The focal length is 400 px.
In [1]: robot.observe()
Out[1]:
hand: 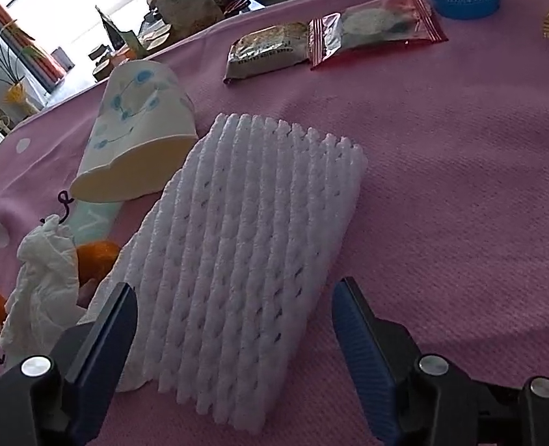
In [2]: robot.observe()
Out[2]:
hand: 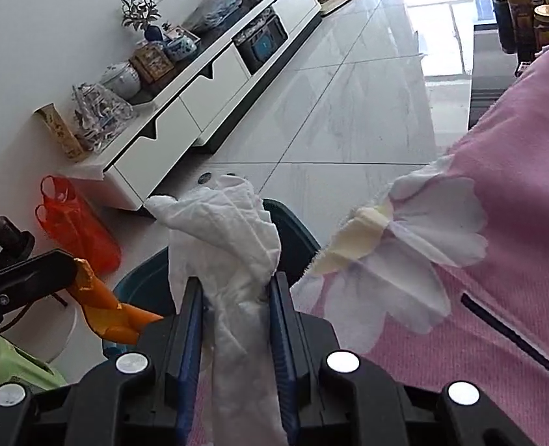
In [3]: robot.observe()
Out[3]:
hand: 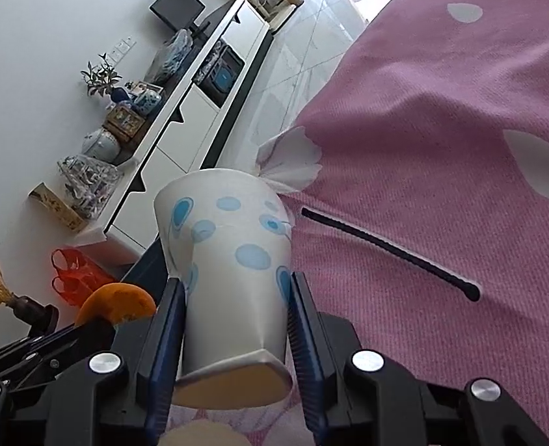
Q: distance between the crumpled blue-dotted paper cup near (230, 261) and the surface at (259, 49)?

~109.2 inches.

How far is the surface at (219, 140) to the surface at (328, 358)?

~85.9 inches.

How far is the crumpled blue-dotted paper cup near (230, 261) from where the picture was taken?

~4.3 inches.

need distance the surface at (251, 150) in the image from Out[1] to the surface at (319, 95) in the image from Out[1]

~2.8 inches.

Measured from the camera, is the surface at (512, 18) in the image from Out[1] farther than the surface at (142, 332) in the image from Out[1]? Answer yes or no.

Yes.

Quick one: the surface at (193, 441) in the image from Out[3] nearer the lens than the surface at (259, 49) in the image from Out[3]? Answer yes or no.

Yes.

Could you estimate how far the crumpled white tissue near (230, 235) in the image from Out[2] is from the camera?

~4.9 inches.

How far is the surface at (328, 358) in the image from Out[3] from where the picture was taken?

~3.1 inches.

